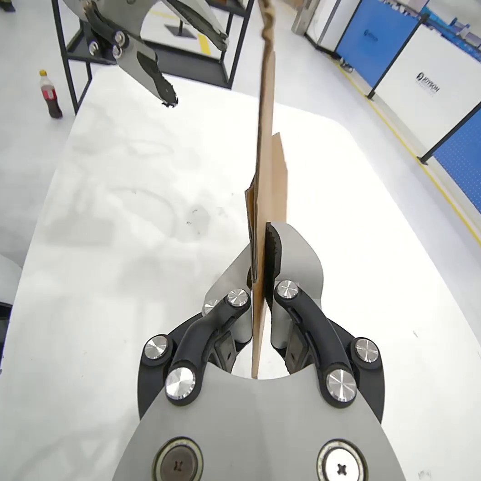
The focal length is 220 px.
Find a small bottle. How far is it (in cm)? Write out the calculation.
Position in the image: (48, 89)
Edges: (41, 69), (57, 118)
Span in the image = √((57 − 41)² + (118 − 69)²) = 52 px
Real span ≈ 24.0 cm
Depth = focal length × real span ÷ span in the image = 220 × 24.0 ÷ 52 = 101.5 cm
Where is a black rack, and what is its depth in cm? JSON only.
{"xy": [179, 62], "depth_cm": 121.5}
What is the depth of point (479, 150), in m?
2.076
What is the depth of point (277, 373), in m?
0.220
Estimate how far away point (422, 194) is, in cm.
208.4
